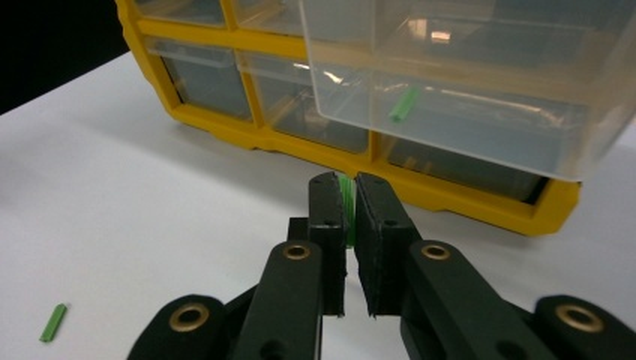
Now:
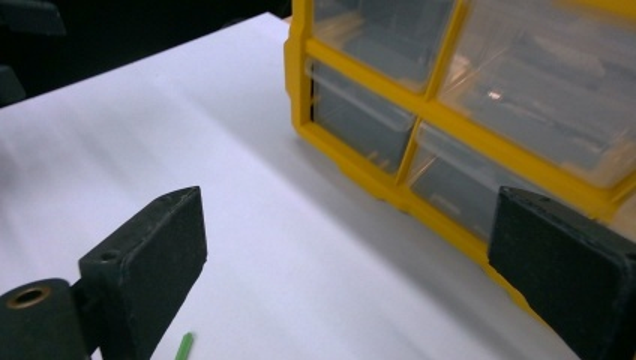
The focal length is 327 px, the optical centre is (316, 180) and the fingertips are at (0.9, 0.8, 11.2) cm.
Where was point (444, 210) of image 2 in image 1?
[313, 138]
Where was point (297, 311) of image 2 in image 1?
[173, 256]
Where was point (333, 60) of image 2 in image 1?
[162, 30]
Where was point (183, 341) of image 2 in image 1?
[55, 312]
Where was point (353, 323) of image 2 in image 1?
[226, 251]
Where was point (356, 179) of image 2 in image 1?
[230, 139]
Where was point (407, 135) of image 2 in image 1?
[235, 69]
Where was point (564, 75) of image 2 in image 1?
out of view
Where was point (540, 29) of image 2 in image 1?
out of view
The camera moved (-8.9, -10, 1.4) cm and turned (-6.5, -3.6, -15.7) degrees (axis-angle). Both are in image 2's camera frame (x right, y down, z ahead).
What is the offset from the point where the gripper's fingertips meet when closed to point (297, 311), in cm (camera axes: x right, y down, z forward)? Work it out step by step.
Same point in image 1: (173, 256)
Lens distortion: small
Corrected for the turn = (173, 256) rotated by (6.5, 3.6, 15.7) degrees = (189, 180)
Shift in y = 180 - 311 = -131 px
Pixels from centre = 180 - 180 = 0 px
Depth = (focal length × move down - pixels from centre × move ahead) / shift = (327 × (-10) - 0 × 1.4) / (-131) = (-3270 - 0) / (-131) = -3270 / (-131) = 25.0 cm
Right of the camera = (x - centre x) × depth / focal length = (297 - 316) × 25.0 / 327 = -1.5 cm
Down from the camera = (y - centre y) × depth / focal length = (311 - 180) × 25.0 / 327 = 10.0 cm
From the fingertips = (right, down, depth) - fingertips = (-1.5, 10.0, 25.0) - (0.9, 0.8, 11.2) = (-2.4, 9.2, 13.8) cm
If I closed now, would that point be between the fingertips? no
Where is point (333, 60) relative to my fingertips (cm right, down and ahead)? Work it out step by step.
Same point in image 1: (162, 30)
Lens distortion: small
Corrected for the turn = (162, 30) rotated by (6.5, 3.6, 15.7) degrees = (230, -49)
Shift in y = -49 - 60 = -109 px
Pixels from centre = -49 - 180 = -229 px
Depth = (focal length × move down - pixels from centre × move ahead) / shift = (327 × (-10) - (-229) × 1.4) / (-109) = (-3270 - (-320.6)) / (-109) = -2949.4 / (-109) = 27.1 cm
Right of the camera = (x - centre x) × depth / focal length = (333 - 316) × 27.1 / 327 = 1.4 cm
Down from the camera = (y - centre y) × depth / focal length = (60 - 180) × 27.1 / 327 = -9.9 cm
From the fingertips = (right, down, depth) - fingertips = (1.4, -9.9, 27.1) - (0.9, 0.8, 11.2) = (0.5, -10.7, 15.9) cm
If I closed now, would that point be between the fingertips? no
